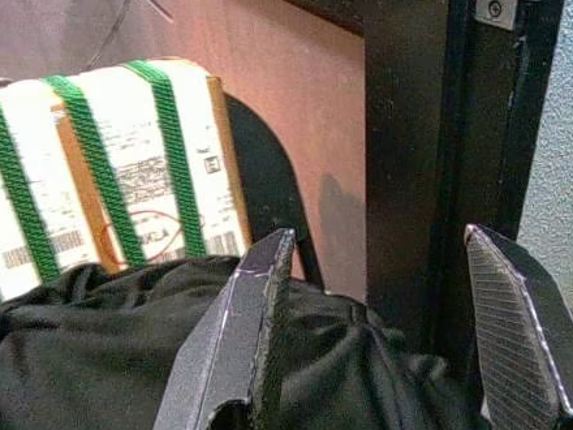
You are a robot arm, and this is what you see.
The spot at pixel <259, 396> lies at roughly 7.1 cm from the camera.
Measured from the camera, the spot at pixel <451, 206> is 34.7 cm away.
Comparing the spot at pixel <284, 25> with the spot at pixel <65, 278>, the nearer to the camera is the spot at pixel <65, 278>.
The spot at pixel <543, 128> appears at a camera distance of 28.8 cm.
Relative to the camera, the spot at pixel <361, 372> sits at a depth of 22.1 cm.
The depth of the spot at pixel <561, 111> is 28.5 cm.
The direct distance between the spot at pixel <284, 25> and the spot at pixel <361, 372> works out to 49.3 cm.
